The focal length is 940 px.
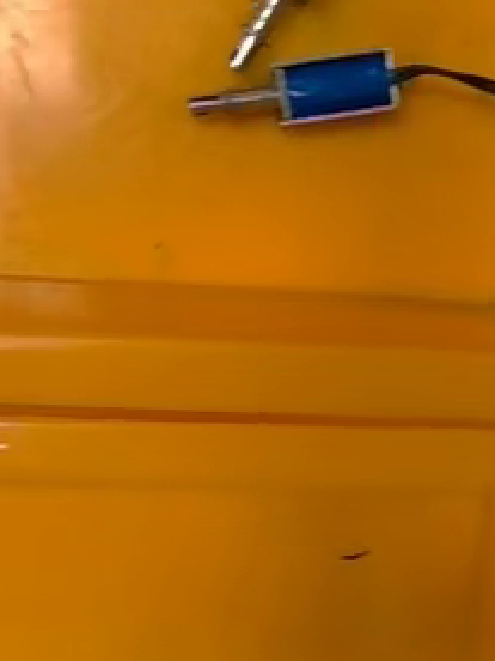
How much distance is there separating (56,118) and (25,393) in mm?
85

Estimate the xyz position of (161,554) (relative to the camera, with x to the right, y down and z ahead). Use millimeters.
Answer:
(-25, 64, 268)

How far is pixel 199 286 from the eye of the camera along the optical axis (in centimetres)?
25.9

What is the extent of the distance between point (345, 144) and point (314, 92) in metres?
0.020

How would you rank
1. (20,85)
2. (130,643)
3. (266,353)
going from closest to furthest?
(266,353) < (20,85) < (130,643)

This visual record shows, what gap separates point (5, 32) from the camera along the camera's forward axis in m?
0.247

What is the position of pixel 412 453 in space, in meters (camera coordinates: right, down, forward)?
(0.036, 0.027, 0.203)

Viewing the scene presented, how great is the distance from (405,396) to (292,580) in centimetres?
9.5

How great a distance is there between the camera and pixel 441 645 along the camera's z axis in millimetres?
280

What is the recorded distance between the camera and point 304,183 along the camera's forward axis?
25.8 cm

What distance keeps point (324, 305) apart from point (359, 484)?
6.2 cm

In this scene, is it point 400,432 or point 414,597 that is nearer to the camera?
point 400,432

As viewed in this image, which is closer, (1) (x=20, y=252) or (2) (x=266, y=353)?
(2) (x=266, y=353)

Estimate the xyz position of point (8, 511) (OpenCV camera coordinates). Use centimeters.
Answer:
(-6.5, 5.0, 26.2)

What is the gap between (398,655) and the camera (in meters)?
0.279

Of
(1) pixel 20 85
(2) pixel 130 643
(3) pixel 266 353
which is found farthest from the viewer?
(2) pixel 130 643

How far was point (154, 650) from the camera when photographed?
0.272 m

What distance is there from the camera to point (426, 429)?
0.203 meters

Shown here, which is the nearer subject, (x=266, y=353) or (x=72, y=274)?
(x=266, y=353)

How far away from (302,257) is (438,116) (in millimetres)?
53

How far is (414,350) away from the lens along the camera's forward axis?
0.202 metres

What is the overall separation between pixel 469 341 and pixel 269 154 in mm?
78

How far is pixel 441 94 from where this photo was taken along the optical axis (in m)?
0.257
